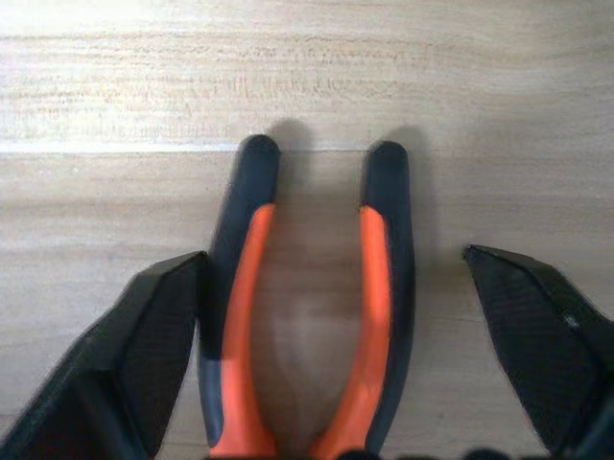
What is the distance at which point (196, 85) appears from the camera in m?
0.112

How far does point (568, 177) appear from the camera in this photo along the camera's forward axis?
0.112m

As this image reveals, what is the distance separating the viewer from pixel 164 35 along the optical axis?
112mm

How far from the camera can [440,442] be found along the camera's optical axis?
10.2 centimetres

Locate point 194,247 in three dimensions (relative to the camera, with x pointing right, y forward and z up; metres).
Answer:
(-0.031, 0.109, -0.005)

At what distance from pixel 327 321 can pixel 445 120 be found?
0.069 m

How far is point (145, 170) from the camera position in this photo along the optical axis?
0.111 metres

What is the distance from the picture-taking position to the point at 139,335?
65 millimetres

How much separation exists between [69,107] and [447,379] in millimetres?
133

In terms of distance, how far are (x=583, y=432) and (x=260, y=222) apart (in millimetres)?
77

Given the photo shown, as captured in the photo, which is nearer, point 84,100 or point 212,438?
point 212,438

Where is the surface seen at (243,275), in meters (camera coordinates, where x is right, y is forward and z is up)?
(-0.014, 0.092, -0.011)

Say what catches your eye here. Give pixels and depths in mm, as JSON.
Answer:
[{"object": "pliers", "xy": [240, 288], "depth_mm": 90}]

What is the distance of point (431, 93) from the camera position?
4.45 inches

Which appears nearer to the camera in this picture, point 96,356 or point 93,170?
point 96,356

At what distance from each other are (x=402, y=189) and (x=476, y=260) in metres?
0.026

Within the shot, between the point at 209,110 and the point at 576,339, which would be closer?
the point at 576,339

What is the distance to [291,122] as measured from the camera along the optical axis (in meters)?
0.113
